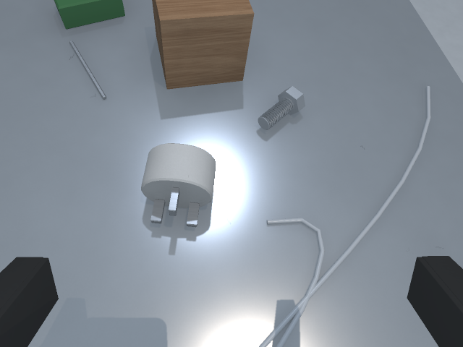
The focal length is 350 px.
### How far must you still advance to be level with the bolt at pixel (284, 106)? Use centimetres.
I'd say 17.8 cm.

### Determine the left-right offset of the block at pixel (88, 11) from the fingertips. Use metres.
Around 0.123 m to the left.

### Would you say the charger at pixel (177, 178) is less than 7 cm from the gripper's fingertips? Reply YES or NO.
NO

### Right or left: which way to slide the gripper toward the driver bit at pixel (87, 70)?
For the driver bit at pixel (87, 70), it's left.

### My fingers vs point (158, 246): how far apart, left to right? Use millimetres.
It comes to 46 mm to the left.

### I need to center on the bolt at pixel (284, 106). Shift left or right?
Pretty sure it's right.

